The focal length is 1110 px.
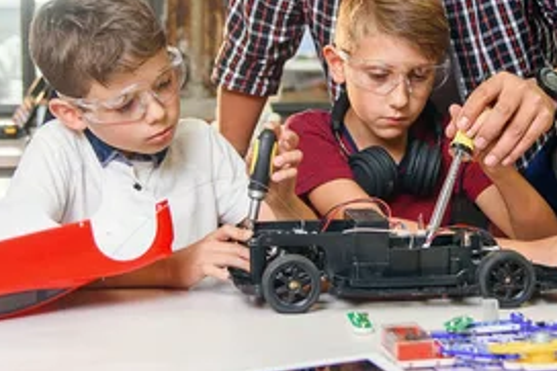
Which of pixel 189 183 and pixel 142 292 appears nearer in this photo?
pixel 142 292

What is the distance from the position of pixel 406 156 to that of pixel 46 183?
631 mm

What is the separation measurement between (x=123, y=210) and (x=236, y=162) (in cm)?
43

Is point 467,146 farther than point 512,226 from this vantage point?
No

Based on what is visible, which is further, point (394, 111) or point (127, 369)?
point (394, 111)

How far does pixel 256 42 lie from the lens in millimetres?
2127

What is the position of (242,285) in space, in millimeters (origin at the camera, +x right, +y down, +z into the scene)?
(-43, 121, 1351)

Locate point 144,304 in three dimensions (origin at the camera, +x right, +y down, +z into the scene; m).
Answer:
(-0.16, 0.14, 1.35)

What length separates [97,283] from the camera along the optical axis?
1.44m

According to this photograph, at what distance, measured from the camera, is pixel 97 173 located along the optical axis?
5.37 feet

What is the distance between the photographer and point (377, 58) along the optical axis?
5.83ft

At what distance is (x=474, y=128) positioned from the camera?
1.44m

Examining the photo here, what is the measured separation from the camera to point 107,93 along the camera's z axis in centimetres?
157

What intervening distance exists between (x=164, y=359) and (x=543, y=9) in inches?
43.9

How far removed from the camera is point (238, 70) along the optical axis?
7.06 ft

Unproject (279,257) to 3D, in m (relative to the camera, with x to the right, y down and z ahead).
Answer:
(0.00, 0.08, 1.30)

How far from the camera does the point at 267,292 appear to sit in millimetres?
1291

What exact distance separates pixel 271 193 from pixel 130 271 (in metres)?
0.42

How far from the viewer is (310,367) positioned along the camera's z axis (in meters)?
1.05

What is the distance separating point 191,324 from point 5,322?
0.68ft

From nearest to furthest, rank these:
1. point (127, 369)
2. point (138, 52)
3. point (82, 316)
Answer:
point (127, 369) → point (82, 316) → point (138, 52)

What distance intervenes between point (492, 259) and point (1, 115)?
2.96 m

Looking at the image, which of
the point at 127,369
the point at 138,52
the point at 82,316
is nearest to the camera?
the point at 127,369
